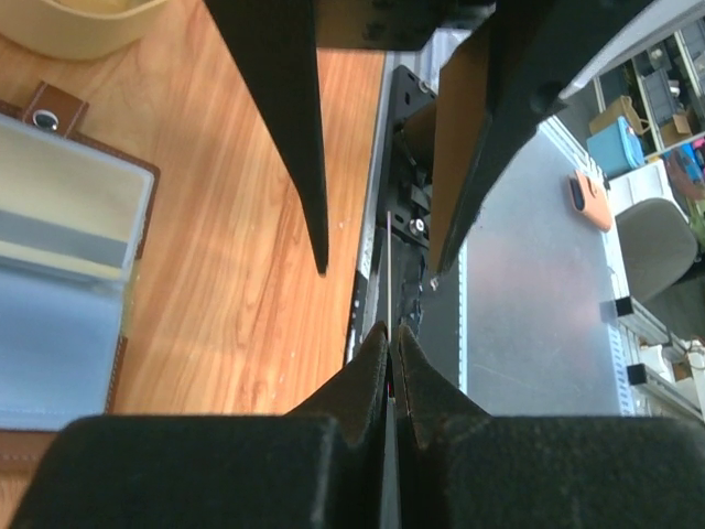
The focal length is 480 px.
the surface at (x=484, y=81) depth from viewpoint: 12 cm
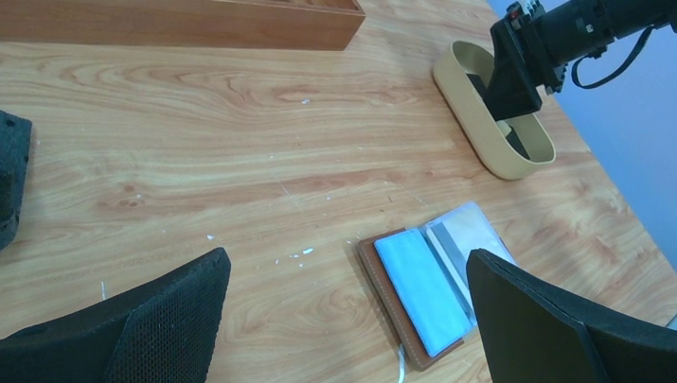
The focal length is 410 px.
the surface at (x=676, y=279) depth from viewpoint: 58 cm
